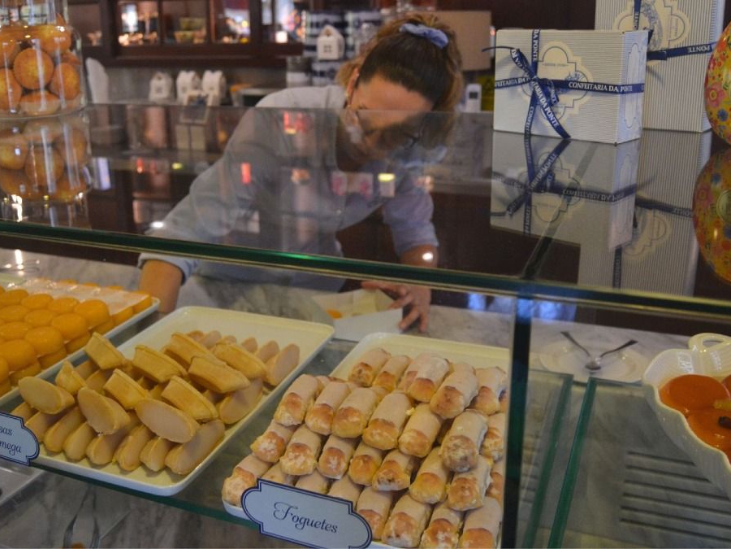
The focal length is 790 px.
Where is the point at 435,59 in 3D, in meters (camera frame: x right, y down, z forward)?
(0.18, -0.54, 1.99)

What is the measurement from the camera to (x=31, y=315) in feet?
3.45

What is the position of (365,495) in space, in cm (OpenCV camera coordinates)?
(0, 20, 72)

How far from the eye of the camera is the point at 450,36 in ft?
7.17

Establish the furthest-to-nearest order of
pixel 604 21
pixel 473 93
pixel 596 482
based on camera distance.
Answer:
1. pixel 473 93
2. pixel 604 21
3. pixel 596 482

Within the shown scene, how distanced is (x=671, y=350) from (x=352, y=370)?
0.37 metres

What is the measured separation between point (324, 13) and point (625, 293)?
328cm

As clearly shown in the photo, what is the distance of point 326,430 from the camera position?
789 millimetres

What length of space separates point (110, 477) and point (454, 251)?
0.45 m

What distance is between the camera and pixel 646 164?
0.83 m

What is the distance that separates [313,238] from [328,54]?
10.1ft

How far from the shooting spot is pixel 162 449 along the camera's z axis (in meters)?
0.81

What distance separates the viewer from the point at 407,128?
113 centimetres

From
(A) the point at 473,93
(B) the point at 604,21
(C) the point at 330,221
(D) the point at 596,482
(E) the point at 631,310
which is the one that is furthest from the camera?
(A) the point at 473,93

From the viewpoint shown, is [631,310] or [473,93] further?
[473,93]

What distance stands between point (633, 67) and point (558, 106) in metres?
0.09

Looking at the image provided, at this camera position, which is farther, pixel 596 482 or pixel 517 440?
pixel 596 482

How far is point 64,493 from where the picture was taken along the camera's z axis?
110 cm

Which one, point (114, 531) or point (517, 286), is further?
point (114, 531)

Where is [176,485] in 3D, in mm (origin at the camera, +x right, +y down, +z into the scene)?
(-188, 210, 776)

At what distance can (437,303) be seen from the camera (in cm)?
133

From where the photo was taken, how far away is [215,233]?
2.18 feet

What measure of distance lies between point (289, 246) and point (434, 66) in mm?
1459
